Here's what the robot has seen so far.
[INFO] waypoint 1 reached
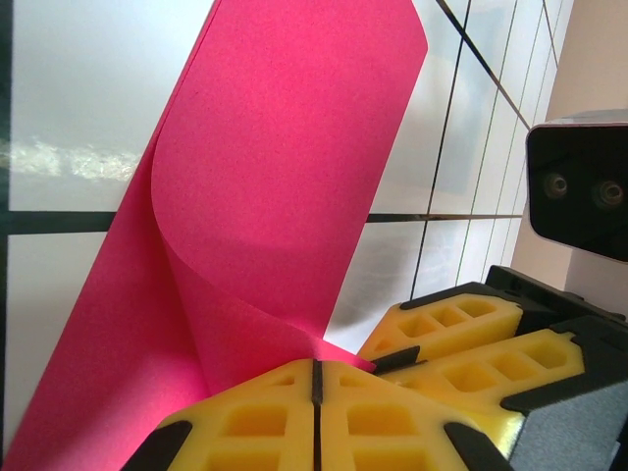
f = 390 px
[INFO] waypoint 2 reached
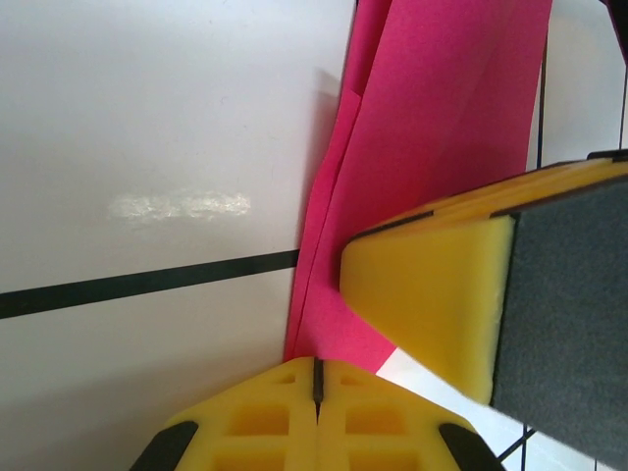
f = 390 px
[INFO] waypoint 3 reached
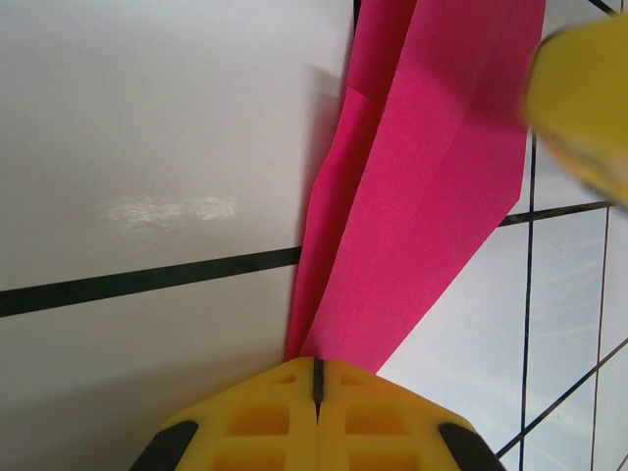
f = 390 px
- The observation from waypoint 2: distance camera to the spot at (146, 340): 7.2 cm
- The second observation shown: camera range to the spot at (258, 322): 8.6 cm
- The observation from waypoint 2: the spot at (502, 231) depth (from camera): 6.5 cm
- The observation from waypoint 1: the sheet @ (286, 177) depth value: 11.6 cm
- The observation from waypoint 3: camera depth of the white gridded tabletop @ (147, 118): 6.9 cm
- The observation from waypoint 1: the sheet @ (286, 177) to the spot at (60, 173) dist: 6.1 cm
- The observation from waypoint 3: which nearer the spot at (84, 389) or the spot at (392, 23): the spot at (84, 389)
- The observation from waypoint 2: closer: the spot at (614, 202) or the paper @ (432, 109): the spot at (614, 202)
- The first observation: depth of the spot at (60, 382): 7.4 cm
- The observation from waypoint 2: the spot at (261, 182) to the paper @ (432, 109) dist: 6.0 cm
